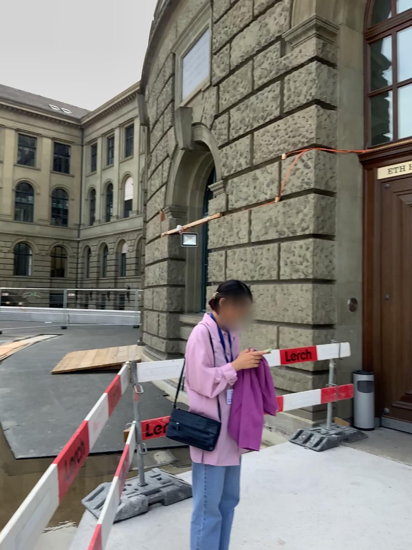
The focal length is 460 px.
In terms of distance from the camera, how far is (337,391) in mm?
4785

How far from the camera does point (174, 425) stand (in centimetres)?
231

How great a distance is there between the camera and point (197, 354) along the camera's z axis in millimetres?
2346

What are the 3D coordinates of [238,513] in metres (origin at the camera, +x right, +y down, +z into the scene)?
(0.22, 1.66, 3.16)

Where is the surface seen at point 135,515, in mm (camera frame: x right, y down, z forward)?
(-496, 1673, 3168)

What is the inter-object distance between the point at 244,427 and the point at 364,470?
2200 millimetres

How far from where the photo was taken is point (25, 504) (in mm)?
1298

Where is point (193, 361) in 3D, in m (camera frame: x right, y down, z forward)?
(-0.07, 0.45, 2.34)

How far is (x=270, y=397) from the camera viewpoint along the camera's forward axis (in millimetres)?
2533

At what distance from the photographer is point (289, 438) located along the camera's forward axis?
4750mm

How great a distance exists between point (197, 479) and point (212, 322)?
2.66 ft

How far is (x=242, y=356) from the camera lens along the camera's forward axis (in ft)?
7.85

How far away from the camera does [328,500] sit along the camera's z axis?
134 inches

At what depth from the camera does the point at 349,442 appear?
4637mm
